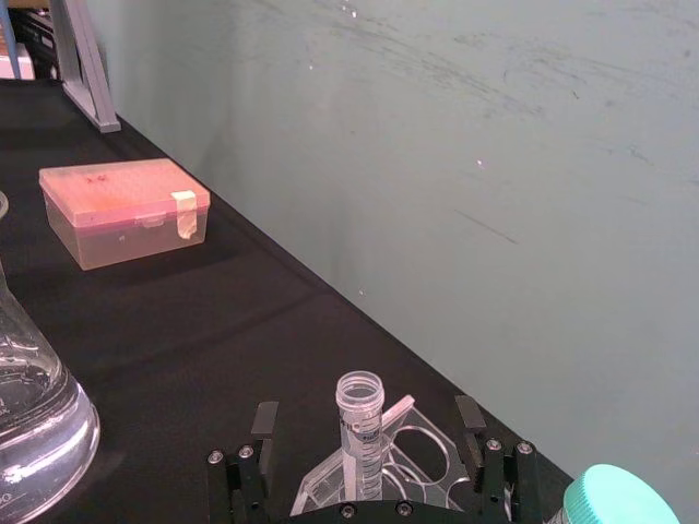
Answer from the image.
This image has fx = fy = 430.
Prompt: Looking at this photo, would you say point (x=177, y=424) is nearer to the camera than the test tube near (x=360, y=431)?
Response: no

